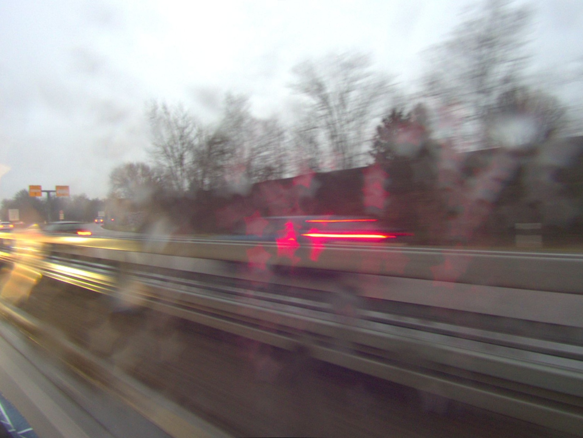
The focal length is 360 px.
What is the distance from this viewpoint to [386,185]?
1080 inches

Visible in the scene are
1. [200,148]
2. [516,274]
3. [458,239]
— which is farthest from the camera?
[200,148]

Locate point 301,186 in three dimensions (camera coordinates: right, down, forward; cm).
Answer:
(84, -277, 3184)

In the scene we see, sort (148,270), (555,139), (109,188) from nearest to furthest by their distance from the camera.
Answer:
(148,270) → (555,139) → (109,188)

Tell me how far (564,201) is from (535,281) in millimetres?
20517

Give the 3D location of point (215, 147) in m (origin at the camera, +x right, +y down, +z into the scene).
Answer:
(-6.87, -6.29, 32.62)

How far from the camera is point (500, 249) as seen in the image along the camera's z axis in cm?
217

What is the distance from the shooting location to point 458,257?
226 centimetres

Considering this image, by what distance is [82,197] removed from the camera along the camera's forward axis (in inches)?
2608

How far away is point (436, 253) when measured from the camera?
2.37 meters

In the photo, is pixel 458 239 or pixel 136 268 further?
pixel 136 268

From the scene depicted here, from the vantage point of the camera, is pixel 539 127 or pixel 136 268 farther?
pixel 539 127

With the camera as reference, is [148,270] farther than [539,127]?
No

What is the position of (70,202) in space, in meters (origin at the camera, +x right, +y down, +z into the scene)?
(-40.13, -2.88, 65.03)

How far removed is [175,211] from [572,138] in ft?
115

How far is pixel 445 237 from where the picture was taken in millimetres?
2408

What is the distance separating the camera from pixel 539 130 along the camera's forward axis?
16.8 metres

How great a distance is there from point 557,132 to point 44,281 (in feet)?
66.5

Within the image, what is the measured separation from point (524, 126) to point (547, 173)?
288 cm

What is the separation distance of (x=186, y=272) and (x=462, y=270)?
876cm

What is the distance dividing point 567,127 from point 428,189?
799cm

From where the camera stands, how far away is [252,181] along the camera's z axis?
31749 millimetres

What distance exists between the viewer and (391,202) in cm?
2401
